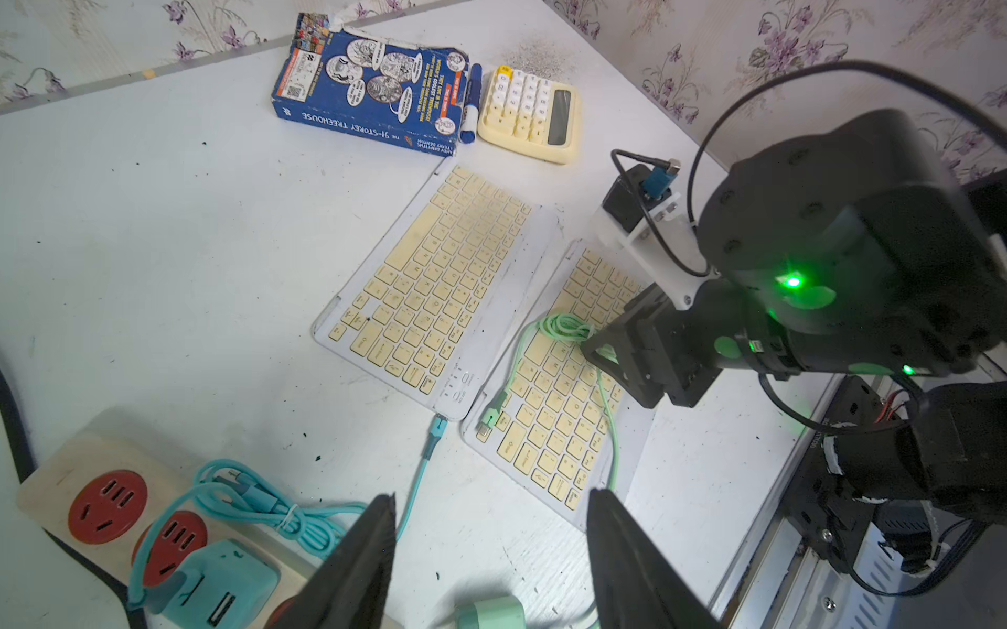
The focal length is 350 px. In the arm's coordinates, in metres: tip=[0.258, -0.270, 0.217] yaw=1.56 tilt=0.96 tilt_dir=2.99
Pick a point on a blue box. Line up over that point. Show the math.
Blue box: at (358, 84)
Going straight down, the gripper lands at: (446, 505)
Gap right in the image: about -0.128 m
Gap up in the image: about 0.394 m
Image right, in the arm's axes = (cos(yaw), sin(yaw)) = (cos(1.56), sin(1.56)) = (0.011, 1.000)
Image up, in the arm's axes = (-sin(yaw), cos(yaw)) = (-1.000, 0.011)
Move = gap right * image right + gap up * image up = -0.128 * (0.011, 1.000) + 0.394 * (-1.000, 0.011) = (-0.395, -0.124) m
New position = tip + move = (0.258, -0.270) + (-0.395, -0.124) = (-0.137, -0.394) m
Length of the move = sqrt((-0.395)^2 + (-0.124)^2) = 0.414 m
Already lined up (within 0.02 m)? 0.414 >= 0.02, so no
